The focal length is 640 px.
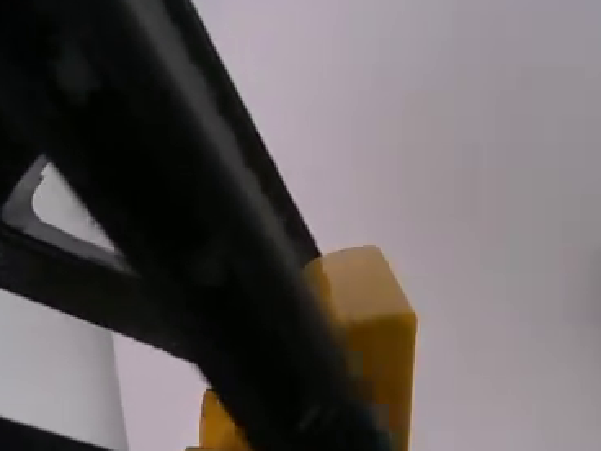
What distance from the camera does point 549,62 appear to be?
0.226 m

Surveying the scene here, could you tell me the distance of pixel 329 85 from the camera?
1.042 ft

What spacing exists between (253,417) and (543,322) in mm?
186

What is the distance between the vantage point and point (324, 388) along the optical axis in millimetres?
54

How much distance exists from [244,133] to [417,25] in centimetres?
21.1

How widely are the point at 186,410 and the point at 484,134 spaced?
0.257 metres

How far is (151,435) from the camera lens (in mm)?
434

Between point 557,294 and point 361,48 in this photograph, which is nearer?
point 557,294

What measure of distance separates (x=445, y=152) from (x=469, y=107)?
0.020 metres

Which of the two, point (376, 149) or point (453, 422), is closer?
point (453, 422)

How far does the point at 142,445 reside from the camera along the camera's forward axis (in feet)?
1.449

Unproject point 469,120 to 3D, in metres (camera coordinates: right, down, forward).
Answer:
(0.065, -0.041, 0.250)

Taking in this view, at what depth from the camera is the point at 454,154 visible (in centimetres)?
25.4

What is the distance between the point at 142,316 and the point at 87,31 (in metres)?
0.062

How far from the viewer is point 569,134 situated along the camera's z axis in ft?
0.715

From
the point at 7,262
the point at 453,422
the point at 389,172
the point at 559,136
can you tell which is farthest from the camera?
the point at 389,172

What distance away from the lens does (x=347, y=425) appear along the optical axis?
5.5cm

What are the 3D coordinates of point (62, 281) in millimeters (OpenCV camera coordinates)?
(-36, 9, 97)

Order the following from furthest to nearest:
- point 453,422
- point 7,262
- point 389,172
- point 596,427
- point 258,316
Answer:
point 389,172
point 453,422
point 596,427
point 7,262
point 258,316

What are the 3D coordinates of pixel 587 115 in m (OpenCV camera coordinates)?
(0.095, -0.036, 0.214)

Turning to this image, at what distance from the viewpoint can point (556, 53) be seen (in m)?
0.225

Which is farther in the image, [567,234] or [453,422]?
[453,422]
